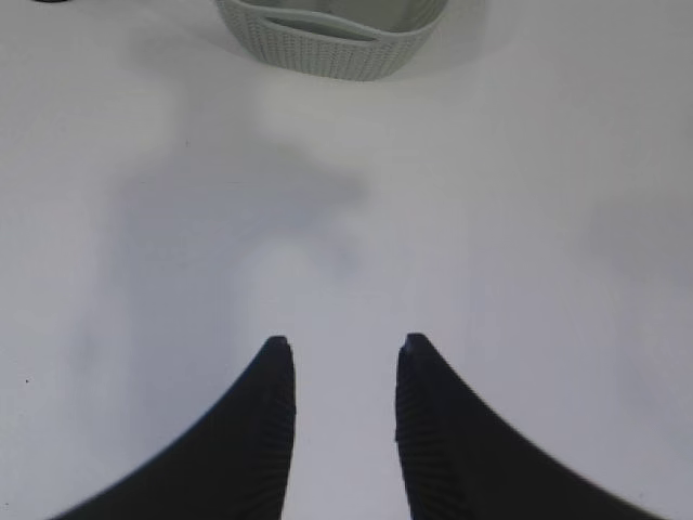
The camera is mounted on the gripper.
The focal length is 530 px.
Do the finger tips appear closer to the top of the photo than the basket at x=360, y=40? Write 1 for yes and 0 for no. 0.
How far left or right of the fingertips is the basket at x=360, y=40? My estimate is 1.5 cm to the right.
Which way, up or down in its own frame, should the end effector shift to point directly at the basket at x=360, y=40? You'd move up.
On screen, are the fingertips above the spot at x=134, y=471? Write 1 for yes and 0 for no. 1.
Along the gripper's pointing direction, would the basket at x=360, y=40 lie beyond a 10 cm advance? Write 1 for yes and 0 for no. 1
